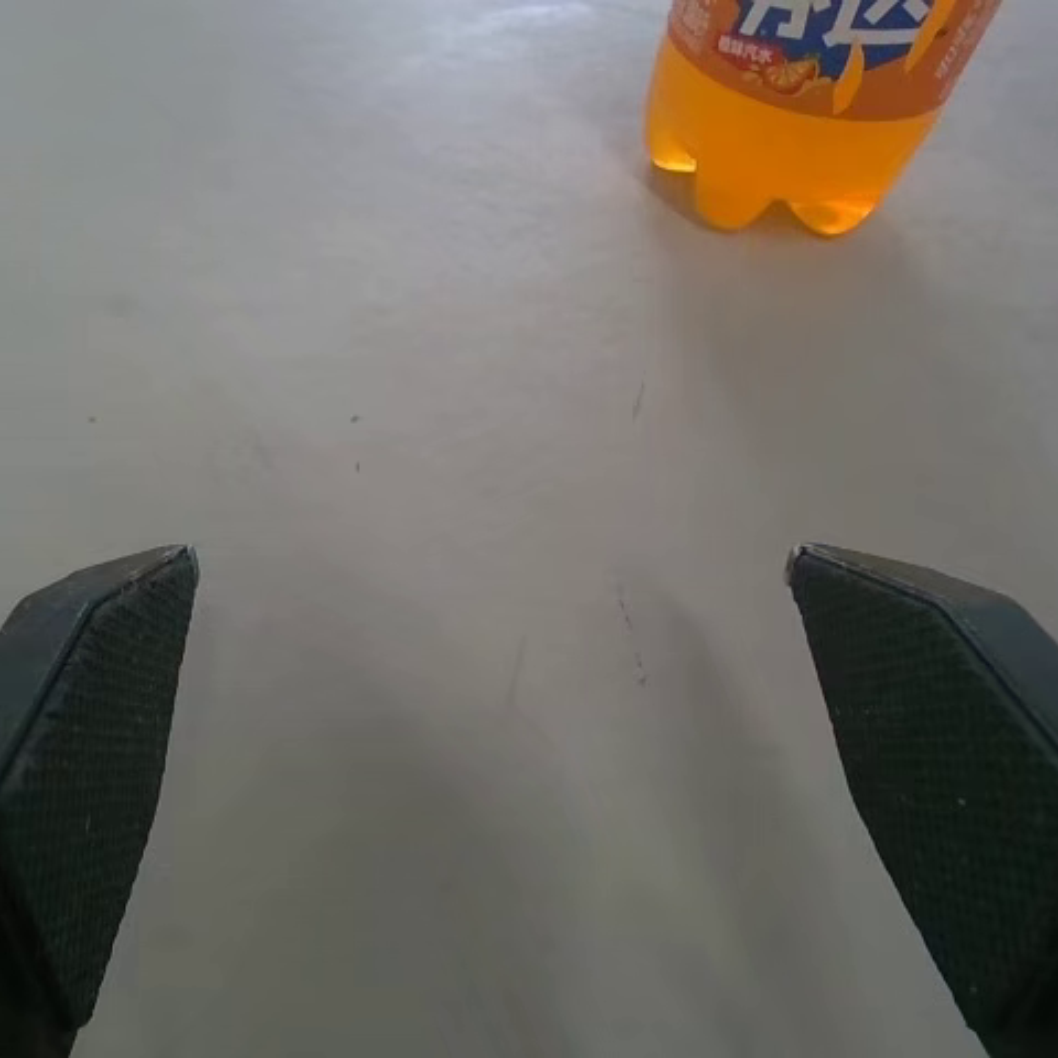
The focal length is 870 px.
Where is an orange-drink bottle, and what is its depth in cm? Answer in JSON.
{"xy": [807, 100], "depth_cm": 16.0}
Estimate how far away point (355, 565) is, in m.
0.128
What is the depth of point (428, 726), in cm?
11.3
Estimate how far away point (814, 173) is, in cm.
17.1
